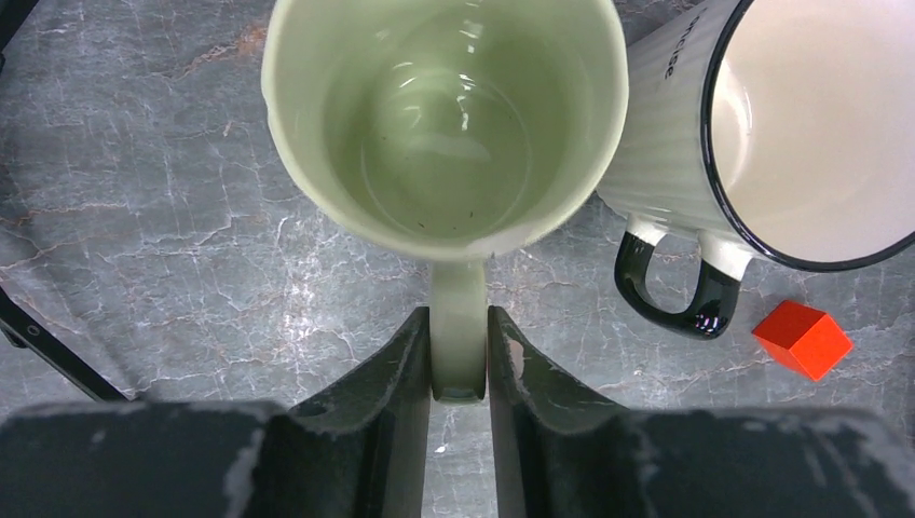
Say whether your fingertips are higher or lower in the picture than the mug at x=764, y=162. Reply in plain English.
In the picture, the fingertips appear lower than the mug at x=764, y=162.
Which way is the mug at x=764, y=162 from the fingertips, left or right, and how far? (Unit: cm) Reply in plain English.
The side-to-side move that centers the gripper on the mug at x=764, y=162 is 13.2cm right.
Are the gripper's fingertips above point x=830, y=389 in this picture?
Yes.
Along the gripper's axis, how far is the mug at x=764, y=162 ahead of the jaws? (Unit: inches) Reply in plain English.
Depth-wise, along the approach, the mug at x=764, y=162 lies in front of the fingers by 3.1in.
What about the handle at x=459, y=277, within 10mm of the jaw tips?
no
